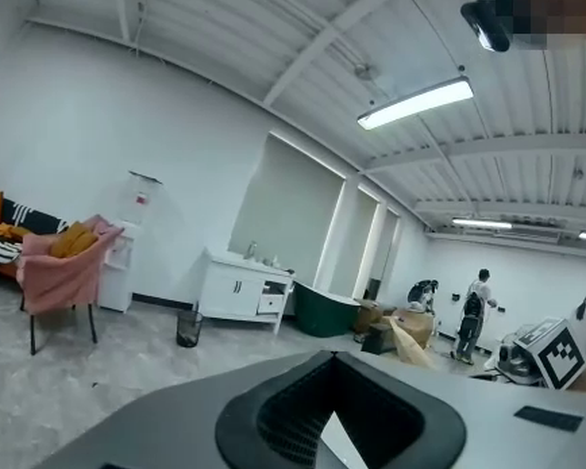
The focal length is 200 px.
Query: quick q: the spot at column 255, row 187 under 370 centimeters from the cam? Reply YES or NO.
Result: YES
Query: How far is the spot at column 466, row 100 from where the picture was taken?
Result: 131 centimeters
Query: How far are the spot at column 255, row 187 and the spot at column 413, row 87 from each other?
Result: 216 centimeters
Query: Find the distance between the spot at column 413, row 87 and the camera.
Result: 151 centimeters
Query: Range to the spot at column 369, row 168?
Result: 316 centimeters
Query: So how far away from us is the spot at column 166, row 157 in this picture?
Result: 216 centimeters
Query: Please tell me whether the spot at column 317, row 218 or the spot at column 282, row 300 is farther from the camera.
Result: the spot at column 317, row 218
